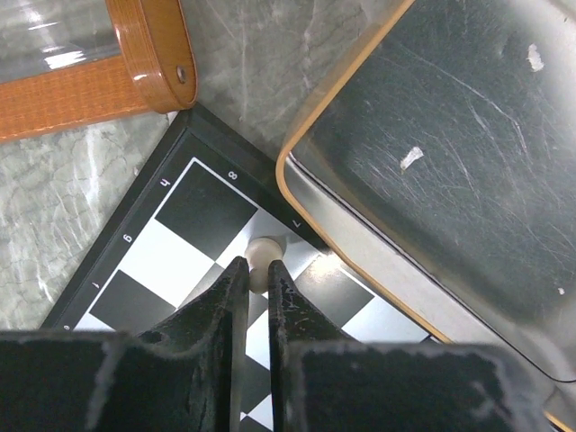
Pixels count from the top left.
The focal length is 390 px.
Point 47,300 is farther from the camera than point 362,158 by 41 mm.
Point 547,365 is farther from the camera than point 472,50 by 48 mm.
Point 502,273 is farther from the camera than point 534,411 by 141 mm.
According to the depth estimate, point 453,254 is 172 mm from the camera.
